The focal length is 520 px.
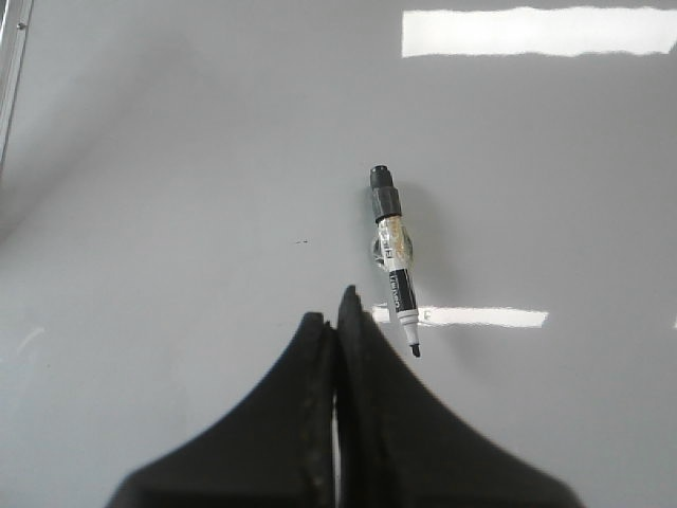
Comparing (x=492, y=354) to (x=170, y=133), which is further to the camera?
(x=170, y=133)

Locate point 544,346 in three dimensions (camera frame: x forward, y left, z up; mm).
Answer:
(368, -145, -82)

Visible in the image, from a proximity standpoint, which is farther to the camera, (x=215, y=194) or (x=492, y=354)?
(x=215, y=194)

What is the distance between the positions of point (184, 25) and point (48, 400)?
29.8 cm

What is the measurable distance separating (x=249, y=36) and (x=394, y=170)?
0.532 ft

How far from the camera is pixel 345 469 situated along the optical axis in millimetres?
97

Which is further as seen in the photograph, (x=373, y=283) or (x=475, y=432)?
(x=373, y=283)

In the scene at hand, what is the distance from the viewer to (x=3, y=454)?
0.346 m

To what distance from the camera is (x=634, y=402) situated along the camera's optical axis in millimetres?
359

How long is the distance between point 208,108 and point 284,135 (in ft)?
0.208

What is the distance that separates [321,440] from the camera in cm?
6.9

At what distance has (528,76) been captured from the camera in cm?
41.9

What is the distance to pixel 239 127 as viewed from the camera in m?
0.405

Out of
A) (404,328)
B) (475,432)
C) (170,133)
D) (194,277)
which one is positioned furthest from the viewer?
(170,133)

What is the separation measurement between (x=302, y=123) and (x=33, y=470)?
304 mm

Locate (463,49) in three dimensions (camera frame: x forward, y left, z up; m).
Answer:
(0.424, -0.101, 0.147)

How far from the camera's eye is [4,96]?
40.0cm

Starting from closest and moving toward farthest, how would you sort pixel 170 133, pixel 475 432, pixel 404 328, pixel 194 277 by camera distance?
1. pixel 475 432
2. pixel 404 328
3. pixel 194 277
4. pixel 170 133

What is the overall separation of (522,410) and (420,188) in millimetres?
171

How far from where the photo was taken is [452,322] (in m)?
0.372

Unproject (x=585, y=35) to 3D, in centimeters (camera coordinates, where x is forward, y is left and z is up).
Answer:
(42.7, -20.1, 15.9)

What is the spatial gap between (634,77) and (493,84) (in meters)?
0.113

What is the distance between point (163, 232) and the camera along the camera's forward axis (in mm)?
384
